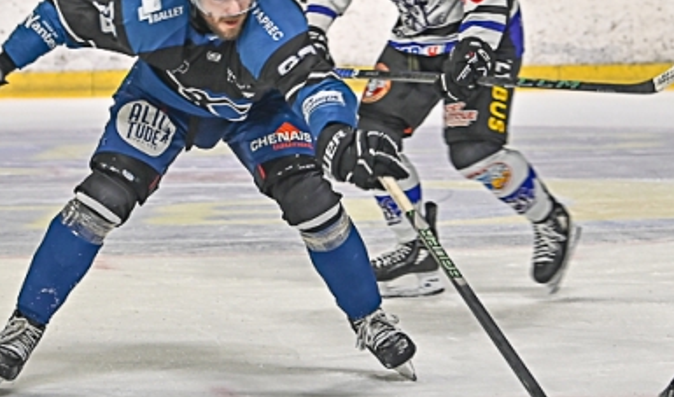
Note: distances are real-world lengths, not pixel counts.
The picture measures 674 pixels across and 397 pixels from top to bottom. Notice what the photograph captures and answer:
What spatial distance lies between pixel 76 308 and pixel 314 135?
213 cm

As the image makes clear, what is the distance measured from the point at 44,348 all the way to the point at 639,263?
241 centimetres

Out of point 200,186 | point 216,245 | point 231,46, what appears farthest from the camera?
point 200,186

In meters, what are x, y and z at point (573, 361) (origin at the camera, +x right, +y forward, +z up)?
(0.49, 7.90, -0.34)

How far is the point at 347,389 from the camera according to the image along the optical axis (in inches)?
293

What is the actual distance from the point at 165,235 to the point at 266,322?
2.43 m

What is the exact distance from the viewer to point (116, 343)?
830cm

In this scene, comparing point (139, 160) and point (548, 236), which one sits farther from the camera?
point (548, 236)

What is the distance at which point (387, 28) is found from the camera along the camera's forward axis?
1883 centimetres

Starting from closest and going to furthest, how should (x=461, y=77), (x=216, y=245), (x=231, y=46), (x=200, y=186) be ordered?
1. (x=231, y=46)
2. (x=461, y=77)
3. (x=216, y=245)
4. (x=200, y=186)

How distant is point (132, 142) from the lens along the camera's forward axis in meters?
7.40

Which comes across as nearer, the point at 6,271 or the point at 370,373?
the point at 370,373

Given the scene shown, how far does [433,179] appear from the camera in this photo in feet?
44.0

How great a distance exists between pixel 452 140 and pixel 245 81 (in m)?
2.43

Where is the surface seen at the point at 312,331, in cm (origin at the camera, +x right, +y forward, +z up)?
(-6, 859, -30)

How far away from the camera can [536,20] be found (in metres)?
19.0

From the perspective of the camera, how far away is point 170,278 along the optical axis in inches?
386

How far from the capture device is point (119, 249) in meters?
10.7

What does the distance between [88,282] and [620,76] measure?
367 inches

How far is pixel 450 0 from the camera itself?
9591mm

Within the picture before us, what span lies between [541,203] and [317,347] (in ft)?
5.34

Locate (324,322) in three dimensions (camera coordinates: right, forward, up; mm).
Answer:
(-28, 8781, -286)

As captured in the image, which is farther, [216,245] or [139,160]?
[216,245]
